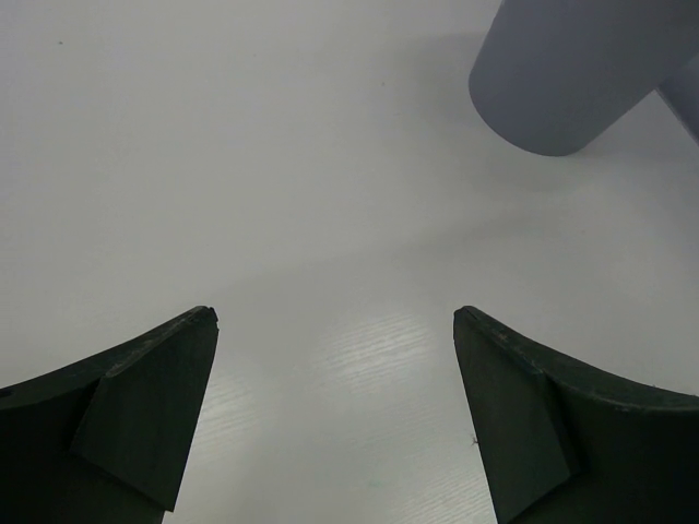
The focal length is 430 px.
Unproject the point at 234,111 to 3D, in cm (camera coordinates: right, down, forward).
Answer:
(-13.3, -17.6, 47.8)

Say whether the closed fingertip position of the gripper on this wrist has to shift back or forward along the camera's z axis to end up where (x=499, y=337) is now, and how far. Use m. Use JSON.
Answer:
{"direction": "back", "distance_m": 0.039}

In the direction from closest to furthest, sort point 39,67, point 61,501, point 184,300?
point 61,501 < point 184,300 < point 39,67

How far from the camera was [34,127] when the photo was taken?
41.7 centimetres

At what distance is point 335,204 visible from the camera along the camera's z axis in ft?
1.49

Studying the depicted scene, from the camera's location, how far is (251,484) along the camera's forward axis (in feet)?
1.10

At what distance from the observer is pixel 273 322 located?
390mm

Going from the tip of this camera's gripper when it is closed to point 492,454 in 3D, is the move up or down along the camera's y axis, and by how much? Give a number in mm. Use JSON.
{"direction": "down", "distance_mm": 34}

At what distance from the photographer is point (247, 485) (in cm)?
33.3

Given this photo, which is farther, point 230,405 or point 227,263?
point 227,263

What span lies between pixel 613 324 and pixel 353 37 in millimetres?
480

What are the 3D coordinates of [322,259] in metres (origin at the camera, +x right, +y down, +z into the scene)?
(-0.030, -0.009, 0.427)

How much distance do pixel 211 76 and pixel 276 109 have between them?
86mm

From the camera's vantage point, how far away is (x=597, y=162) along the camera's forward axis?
22.39 inches

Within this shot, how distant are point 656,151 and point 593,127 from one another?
208mm

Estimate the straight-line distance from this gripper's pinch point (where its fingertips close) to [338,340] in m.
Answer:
0.25

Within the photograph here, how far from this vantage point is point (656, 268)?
0.51 metres

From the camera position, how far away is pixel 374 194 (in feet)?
1.54

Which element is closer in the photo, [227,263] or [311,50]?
[227,263]

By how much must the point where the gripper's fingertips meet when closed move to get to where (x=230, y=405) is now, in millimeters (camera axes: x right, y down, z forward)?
(-95, 98, 205)

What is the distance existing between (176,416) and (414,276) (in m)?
0.34

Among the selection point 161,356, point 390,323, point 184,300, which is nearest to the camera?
point 161,356

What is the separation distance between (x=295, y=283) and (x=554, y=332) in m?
0.28

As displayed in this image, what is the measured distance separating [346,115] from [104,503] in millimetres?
487

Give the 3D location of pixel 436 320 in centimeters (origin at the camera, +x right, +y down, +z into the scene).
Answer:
(8.3, 5.2, 42.5)

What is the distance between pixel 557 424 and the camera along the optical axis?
0.08m

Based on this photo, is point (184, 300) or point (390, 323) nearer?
point (184, 300)
